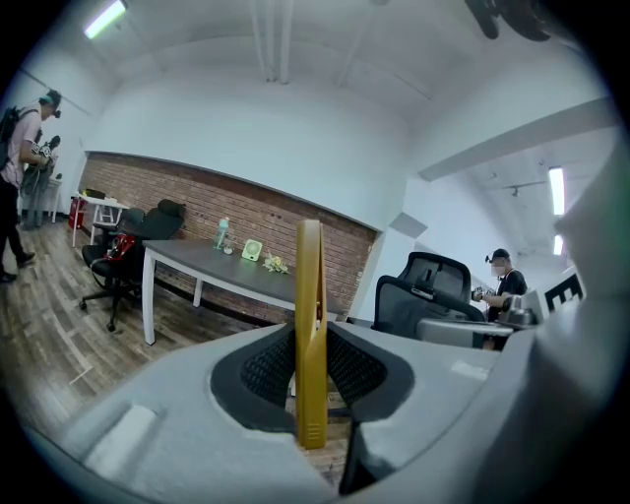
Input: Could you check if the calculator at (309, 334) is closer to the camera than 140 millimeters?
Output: yep
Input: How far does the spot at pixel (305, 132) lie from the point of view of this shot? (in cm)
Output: approximately 128.7 centimeters
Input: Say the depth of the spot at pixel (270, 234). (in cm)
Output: approximately 144.7 centimeters
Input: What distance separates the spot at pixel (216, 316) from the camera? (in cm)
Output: approximately 132.1 centimeters
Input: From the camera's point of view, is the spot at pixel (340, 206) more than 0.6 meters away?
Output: yep
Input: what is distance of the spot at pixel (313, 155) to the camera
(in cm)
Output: approximately 132.2 centimeters
